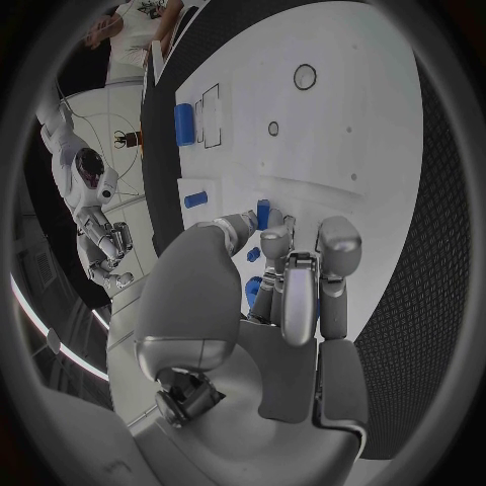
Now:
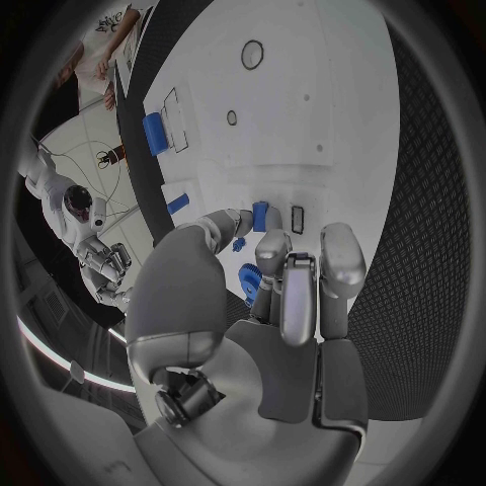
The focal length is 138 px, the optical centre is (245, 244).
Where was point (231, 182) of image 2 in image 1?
[258, 191]
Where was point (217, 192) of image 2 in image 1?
[240, 198]
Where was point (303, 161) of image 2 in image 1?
[337, 185]
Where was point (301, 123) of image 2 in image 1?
[340, 150]
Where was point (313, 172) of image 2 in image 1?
[343, 198]
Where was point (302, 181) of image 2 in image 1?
[331, 204]
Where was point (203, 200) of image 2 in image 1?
[221, 202]
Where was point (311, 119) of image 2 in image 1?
[349, 150]
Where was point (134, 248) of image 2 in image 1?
[132, 237]
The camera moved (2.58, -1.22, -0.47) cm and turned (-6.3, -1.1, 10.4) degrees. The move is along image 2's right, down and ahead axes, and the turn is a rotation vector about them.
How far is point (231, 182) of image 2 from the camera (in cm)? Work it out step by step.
Same point in image 1: (258, 191)
Lens distortion: too large to triangulate
Estimated depth ≈ 16.5 cm
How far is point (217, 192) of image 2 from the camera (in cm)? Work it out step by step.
Same point in image 1: (240, 198)
Lens distortion: too large to triangulate
Estimated depth ≈ 19.3 cm
